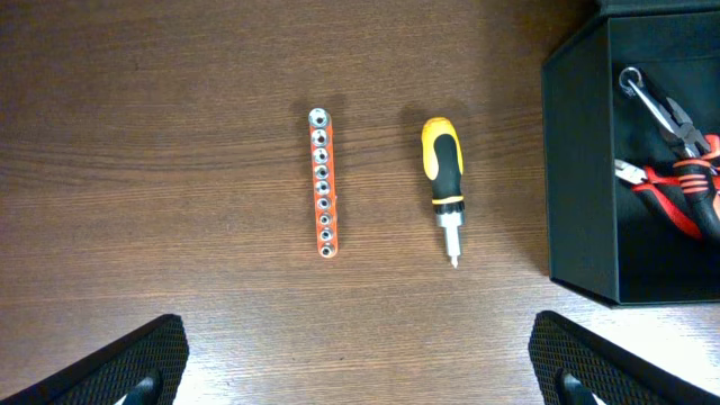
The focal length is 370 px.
**The screwdriver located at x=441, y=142 — left of the gripper or not? Return a boolean.**
False

**How far away along the pointing direction is the screwdriver from the gripper fingertips? (in cm)**
Approx. 19.7 cm

